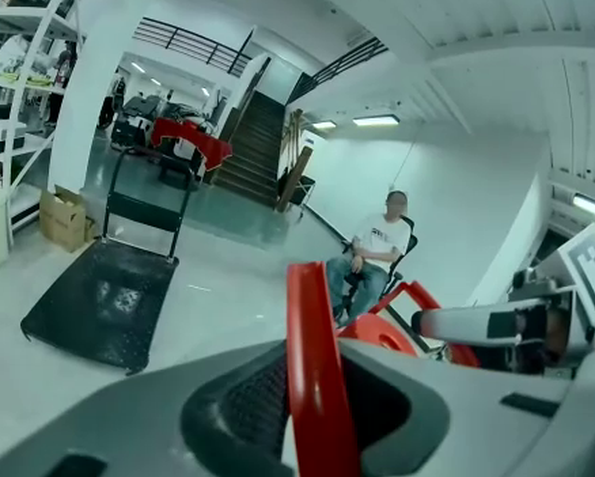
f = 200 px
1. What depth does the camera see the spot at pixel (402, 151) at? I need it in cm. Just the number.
308
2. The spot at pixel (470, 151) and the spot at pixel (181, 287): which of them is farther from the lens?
spot at pixel (470, 151)
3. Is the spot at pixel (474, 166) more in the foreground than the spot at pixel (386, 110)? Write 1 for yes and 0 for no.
1
